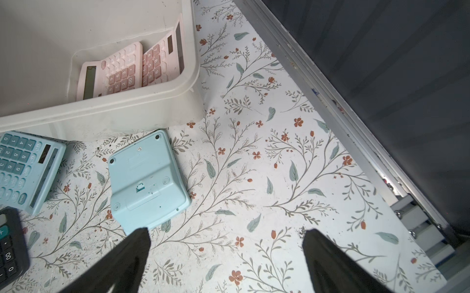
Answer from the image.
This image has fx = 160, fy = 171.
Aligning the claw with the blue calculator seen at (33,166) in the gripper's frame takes 14.3 inches to the left and 3.3 inches down.
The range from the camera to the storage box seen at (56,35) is 11.7 inches.
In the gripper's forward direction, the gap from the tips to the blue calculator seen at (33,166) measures 7.4 inches.
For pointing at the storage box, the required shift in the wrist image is up.
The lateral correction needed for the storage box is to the left.
